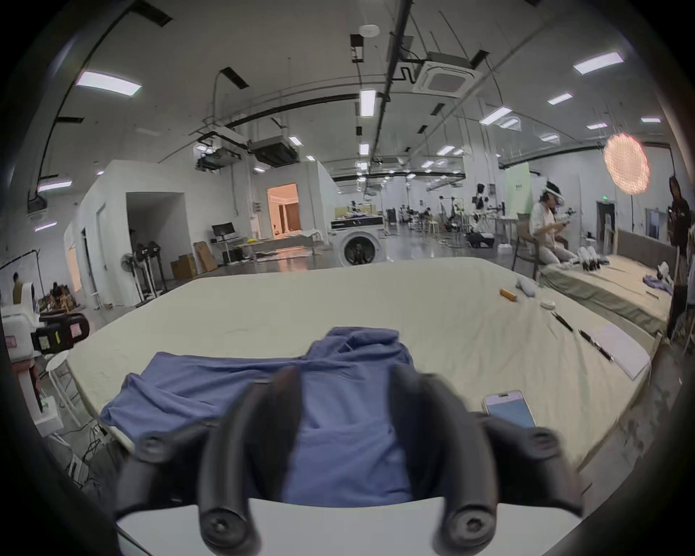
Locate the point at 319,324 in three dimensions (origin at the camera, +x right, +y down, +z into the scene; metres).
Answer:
(-0.079, 0.128, 0.554)

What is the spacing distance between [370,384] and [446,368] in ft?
0.48

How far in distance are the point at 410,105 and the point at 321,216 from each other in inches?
225.02

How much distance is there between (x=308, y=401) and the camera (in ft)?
0.98

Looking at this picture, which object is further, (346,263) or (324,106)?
(324,106)

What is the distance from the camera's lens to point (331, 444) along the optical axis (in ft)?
0.70

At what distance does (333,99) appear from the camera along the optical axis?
3.58m

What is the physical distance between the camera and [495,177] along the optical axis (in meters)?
5.39

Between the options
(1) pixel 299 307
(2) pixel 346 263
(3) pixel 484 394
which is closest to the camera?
(3) pixel 484 394

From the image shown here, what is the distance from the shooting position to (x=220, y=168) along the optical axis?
5.69 meters

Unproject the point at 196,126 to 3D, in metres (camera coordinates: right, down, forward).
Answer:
(-5.114, -5.139, 4.386)

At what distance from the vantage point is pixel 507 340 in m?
0.36

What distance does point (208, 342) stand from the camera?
487 mm

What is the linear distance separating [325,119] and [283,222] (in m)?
4.90

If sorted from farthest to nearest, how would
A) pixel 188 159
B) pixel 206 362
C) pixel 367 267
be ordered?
pixel 188 159
pixel 367 267
pixel 206 362

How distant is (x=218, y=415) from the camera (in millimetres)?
257

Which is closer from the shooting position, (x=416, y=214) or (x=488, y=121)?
(x=488, y=121)

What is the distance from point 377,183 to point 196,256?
7.04 meters

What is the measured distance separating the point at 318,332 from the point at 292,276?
64.9 cm

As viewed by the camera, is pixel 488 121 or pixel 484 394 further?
pixel 488 121

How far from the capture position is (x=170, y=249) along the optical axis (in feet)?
14.93

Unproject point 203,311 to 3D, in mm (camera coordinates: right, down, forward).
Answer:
(-586, 136, 700)

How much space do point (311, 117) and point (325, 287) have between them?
28.743 feet
